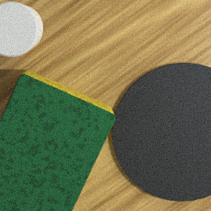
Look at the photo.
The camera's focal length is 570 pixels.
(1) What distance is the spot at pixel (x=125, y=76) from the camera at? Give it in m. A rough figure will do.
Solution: It's roughly 0.41 m from the lens.
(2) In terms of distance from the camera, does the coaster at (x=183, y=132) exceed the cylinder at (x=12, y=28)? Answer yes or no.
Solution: Yes
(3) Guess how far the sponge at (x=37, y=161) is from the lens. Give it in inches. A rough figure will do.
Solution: Approximately 15 in.
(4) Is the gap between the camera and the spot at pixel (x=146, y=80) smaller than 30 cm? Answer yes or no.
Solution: No
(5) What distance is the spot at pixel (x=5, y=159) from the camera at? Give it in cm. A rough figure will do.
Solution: I'd estimate 37 cm.
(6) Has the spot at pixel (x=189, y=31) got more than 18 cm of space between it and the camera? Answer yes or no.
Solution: Yes
